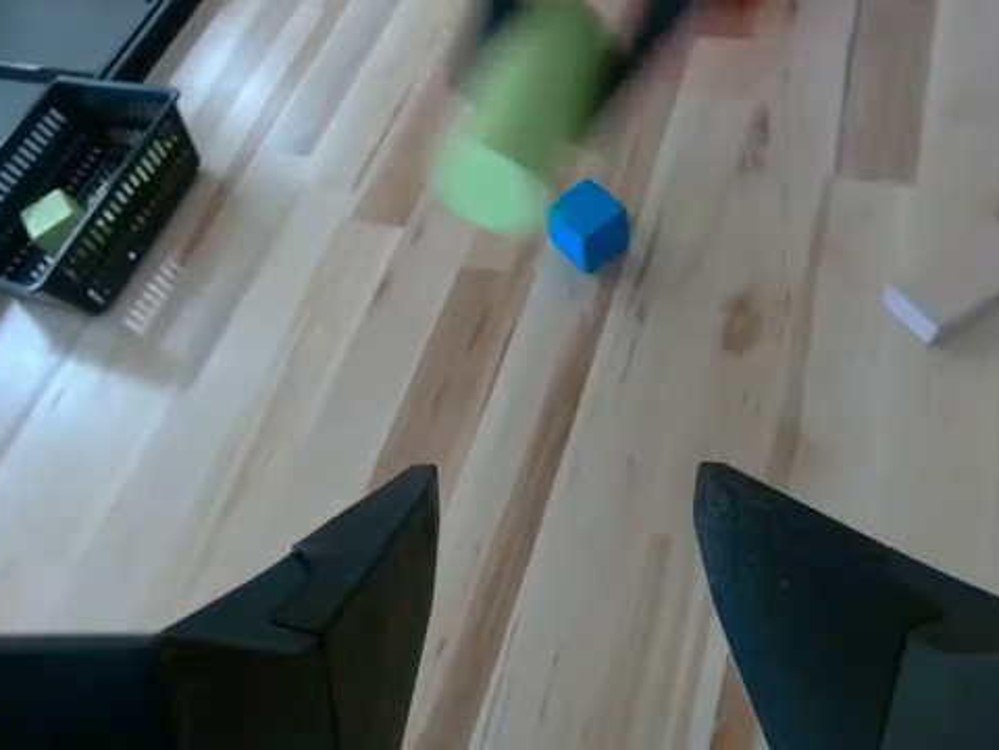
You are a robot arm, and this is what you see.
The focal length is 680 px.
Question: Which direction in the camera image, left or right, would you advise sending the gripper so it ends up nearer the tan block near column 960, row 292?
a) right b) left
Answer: a

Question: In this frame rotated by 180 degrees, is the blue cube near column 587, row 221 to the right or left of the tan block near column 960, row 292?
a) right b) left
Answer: a

